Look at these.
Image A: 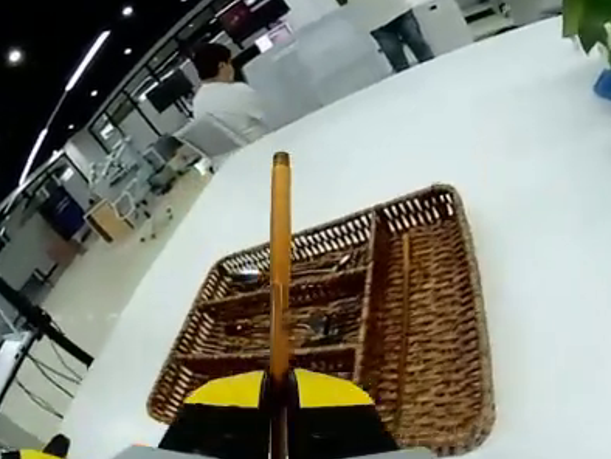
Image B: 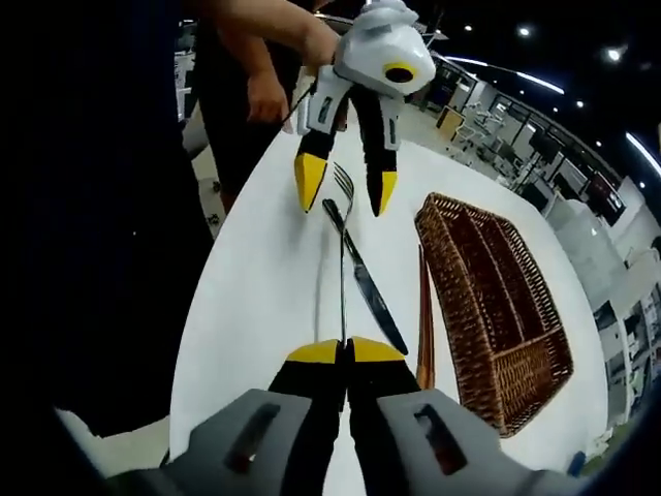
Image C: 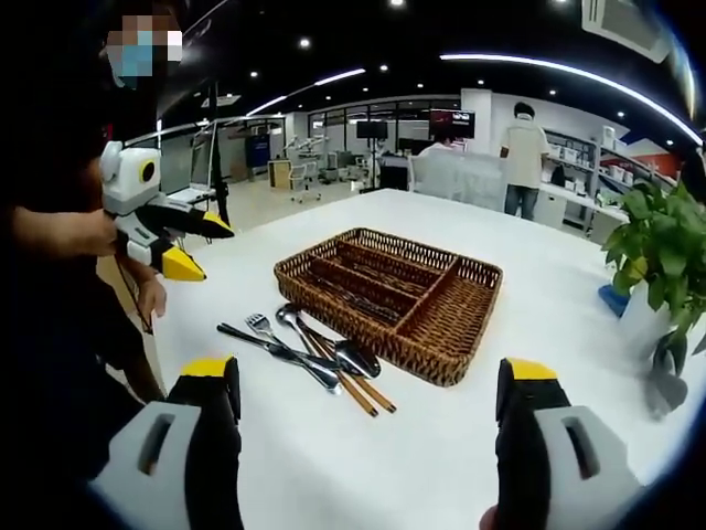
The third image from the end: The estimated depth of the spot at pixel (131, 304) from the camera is 0.689 meters.
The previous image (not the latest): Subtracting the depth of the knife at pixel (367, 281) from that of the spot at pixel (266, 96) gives 0.132 meters.
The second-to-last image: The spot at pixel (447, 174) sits 0.547 meters from the camera.
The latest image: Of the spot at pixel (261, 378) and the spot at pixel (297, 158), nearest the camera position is the spot at pixel (261, 378).
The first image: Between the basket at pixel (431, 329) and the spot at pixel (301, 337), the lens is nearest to the basket at pixel (431, 329).
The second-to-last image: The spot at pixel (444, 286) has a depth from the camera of 0.244 meters.
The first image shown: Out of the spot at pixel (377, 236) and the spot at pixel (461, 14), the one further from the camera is the spot at pixel (461, 14).
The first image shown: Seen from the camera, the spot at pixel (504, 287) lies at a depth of 0.258 meters.
